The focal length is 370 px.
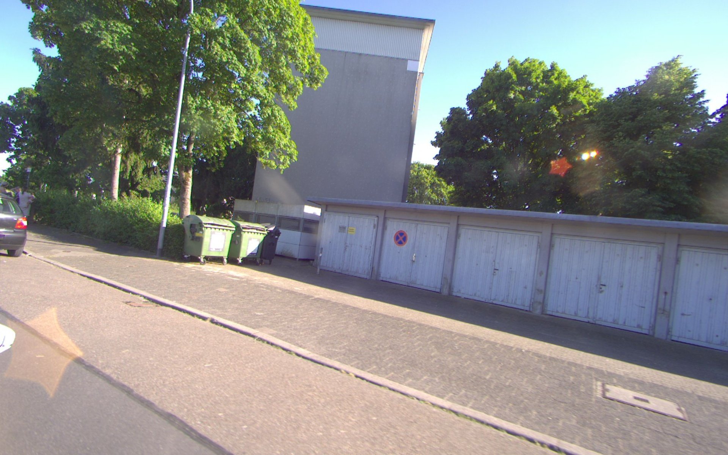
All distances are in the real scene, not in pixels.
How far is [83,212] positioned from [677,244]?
19.6 m

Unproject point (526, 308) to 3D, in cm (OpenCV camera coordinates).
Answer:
(477, 204, 1114)

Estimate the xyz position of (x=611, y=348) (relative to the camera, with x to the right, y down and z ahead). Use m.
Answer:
(5.14, 2.22, 7.81)

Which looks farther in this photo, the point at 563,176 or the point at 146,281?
the point at 563,176

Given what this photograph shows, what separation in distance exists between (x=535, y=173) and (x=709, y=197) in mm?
8298

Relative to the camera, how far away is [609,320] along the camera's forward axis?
1001 cm

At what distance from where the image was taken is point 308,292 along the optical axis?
30.0 ft

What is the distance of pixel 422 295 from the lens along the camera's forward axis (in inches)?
459

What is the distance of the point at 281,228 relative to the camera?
1684 centimetres

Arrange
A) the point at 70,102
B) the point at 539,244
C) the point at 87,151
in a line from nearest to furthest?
the point at 539,244 → the point at 70,102 → the point at 87,151

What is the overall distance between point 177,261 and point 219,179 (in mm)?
30301

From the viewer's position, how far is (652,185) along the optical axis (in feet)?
58.5

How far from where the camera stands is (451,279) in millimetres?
12411

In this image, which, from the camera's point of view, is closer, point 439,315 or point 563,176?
point 439,315

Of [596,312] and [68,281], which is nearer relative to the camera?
[68,281]

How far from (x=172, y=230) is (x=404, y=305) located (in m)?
7.65

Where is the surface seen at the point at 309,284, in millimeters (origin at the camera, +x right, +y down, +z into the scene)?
(-1605, 1294, 10755)

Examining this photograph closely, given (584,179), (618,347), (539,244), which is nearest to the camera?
(618,347)

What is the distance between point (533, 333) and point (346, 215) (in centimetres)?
843

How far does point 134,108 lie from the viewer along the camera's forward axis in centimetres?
1399

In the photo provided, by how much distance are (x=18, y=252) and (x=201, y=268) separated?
4.05 m

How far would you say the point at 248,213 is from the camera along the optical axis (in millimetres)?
18192

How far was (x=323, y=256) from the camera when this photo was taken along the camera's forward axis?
50.1 ft
